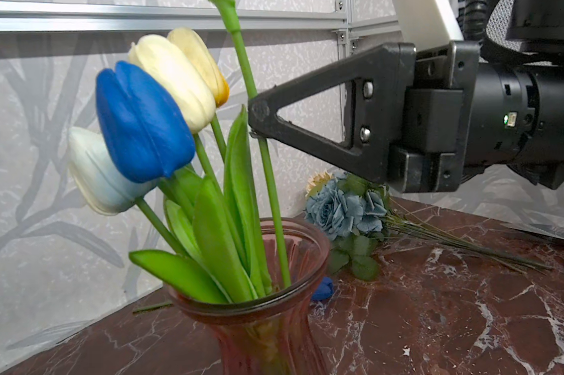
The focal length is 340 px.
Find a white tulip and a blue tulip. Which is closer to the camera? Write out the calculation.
White tulip: pixel (108, 191), depth ≈ 16.8 cm
Blue tulip: pixel (148, 137), depth ≈ 12.5 cm
Depths: 12.5 < 16.8
Answer: blue tulip
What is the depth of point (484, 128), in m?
0.183
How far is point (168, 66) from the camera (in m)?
0.145
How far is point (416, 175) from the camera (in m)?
0.165
